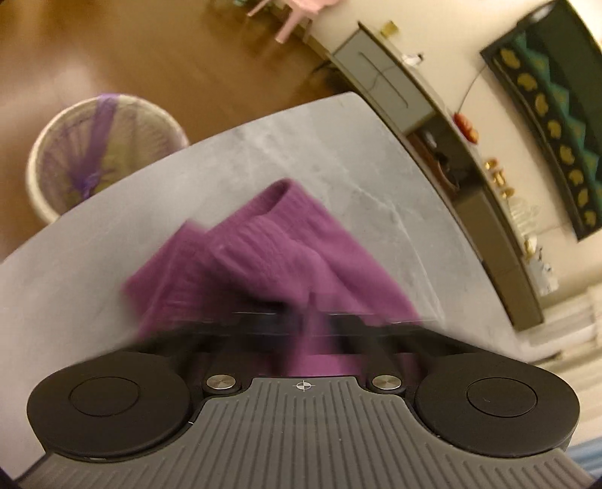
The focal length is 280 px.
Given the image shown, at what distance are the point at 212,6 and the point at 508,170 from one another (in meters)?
2.186

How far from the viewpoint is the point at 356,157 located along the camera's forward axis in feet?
1.262

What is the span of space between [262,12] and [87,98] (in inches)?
61.40

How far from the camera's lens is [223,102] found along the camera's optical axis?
3.050 feet

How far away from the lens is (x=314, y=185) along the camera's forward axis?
0.982 feet

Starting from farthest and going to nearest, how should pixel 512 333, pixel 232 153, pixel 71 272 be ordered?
pixel 512 333 → pixel 232 153 → pixel 71 272

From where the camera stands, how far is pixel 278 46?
1.407 metres

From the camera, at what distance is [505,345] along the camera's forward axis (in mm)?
514

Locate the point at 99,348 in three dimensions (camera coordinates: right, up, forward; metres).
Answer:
(-0.121, -0.065, 0.121)

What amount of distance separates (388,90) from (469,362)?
1583 mm

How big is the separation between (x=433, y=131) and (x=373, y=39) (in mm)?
685

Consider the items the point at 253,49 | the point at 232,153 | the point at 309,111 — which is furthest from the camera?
the point at 253,49

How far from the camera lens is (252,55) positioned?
3.935 ft

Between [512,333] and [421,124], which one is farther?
[421,124]

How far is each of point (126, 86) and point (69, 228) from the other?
0.876m

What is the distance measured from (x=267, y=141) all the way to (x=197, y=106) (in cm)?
75.0

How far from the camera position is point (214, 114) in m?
0.884

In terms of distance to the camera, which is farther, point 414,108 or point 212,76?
point 414,108

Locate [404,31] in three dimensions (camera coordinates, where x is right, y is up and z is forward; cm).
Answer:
(61.8, 131.1, 136.9)

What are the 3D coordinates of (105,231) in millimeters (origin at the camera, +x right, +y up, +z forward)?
(-132, 4, 150)

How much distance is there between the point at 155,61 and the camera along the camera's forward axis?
31.72 inches

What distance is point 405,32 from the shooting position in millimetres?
1371
